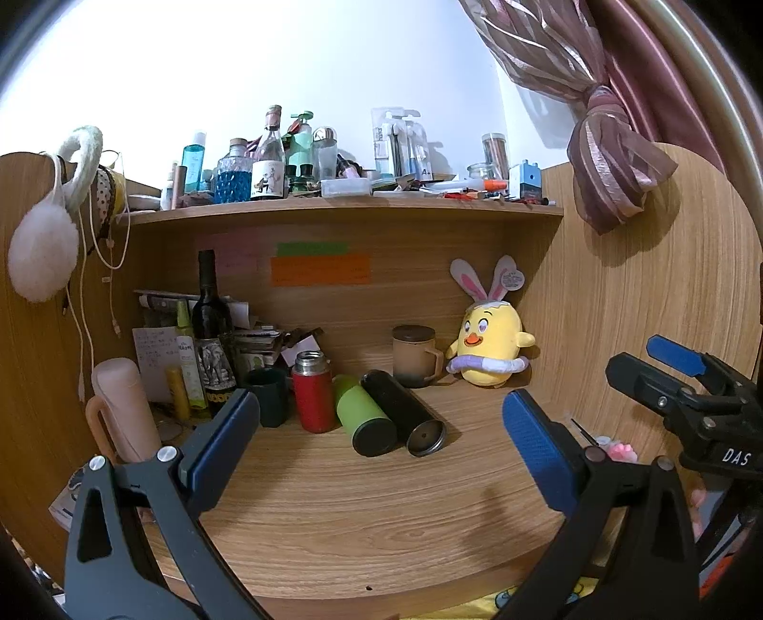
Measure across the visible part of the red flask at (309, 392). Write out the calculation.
True span ≈ 5.9 cm
Opposite edges: (294, 395), (332, 388)
Span in the image = √((332 − 294)² + (395 − 388)²) = 39 px
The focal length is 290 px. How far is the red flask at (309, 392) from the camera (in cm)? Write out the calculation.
Distance = focal length × true span / span in the image = 290 × 5.9 / 39 = 43.9 cm
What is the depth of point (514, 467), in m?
0.333
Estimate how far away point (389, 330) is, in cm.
65.0
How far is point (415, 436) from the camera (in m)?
0.371
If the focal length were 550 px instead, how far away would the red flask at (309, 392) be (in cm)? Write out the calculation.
Distance = focal length × true span / span in the image = 550 × 5.9 / 39 = 83.2 cm
